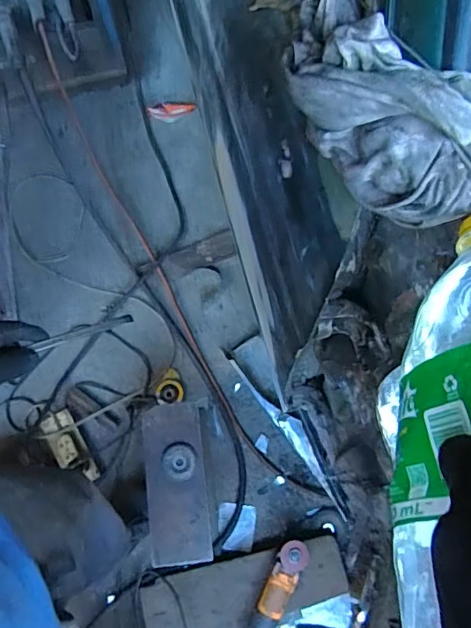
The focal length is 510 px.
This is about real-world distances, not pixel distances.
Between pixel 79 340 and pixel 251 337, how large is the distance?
0.486 meters

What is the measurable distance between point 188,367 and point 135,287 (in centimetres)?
28.1

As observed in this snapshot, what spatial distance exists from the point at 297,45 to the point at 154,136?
1.363 m

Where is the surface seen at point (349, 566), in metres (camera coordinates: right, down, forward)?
(0.280, 0.621, 1.238)

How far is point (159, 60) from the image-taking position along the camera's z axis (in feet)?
5.748

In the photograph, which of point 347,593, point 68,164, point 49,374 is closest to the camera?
point 347,593

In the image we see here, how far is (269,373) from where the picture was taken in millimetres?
1389

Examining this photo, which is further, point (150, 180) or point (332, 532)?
point (150, 180)

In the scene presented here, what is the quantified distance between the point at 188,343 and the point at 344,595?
749 millimetres

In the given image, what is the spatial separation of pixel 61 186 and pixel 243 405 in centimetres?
85.3

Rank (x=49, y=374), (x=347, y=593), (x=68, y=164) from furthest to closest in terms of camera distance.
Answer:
1. (x=68, y=164)
2. (x=49, y=374)
3. (x=347, y=593)

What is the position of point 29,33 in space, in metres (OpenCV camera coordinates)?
(-0.531, -0.722, 1.339)

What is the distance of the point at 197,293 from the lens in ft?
4.795

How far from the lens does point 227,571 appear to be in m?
1.237

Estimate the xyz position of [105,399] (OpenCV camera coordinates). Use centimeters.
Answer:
(-35.4, 23.5, 139.3)

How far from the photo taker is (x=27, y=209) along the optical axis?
5.093ft

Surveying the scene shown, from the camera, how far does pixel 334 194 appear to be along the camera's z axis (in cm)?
38.7

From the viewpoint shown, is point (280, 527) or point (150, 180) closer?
point (280, 527)

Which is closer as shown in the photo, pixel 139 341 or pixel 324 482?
pixel 324 482

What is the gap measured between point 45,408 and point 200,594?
0.621 m

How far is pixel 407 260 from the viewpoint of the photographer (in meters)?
0.371

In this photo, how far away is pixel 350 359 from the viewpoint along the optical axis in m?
0.535

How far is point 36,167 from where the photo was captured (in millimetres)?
1593
